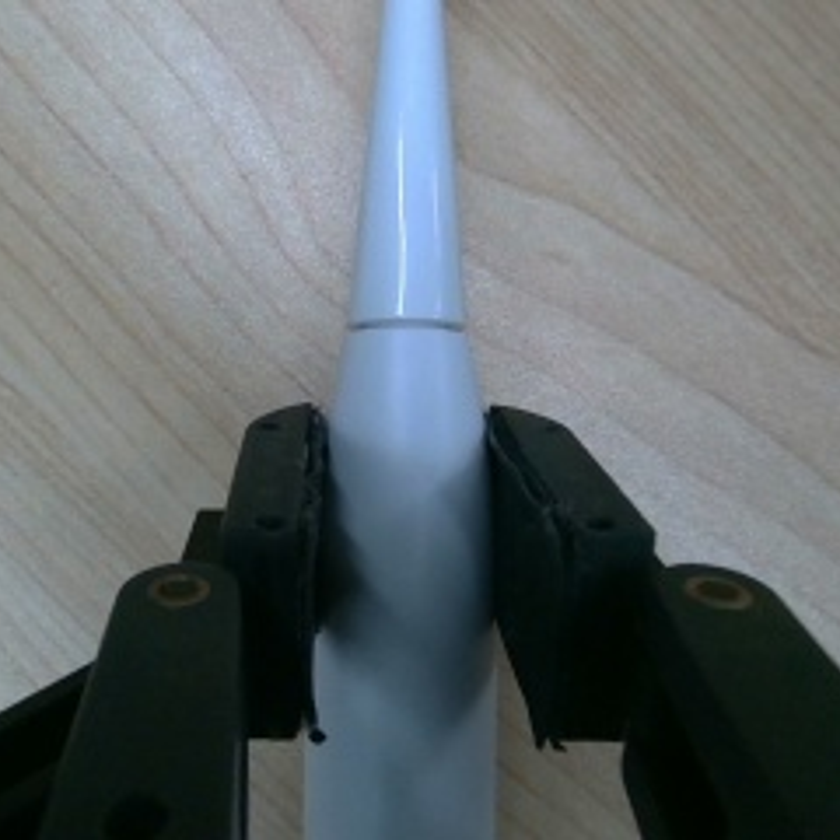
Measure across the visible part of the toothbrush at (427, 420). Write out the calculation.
Real span: about 1.7 cm
Edge pixels: (330, 420), (481, 420)
Span in the image = 481 - 330 = 151 px
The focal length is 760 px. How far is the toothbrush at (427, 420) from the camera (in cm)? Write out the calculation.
Distance from the camera = focal length * real span / span in the image = 760 * 1.7 / 151 = 8.6 cm
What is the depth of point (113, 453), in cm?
11.7
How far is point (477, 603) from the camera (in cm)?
8.4
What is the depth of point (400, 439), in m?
0.083
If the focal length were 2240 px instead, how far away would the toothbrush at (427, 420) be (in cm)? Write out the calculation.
Distance from the camera = focal length * real span / span in the image = 2240 * 1.7 / 151 = 25.2 cm
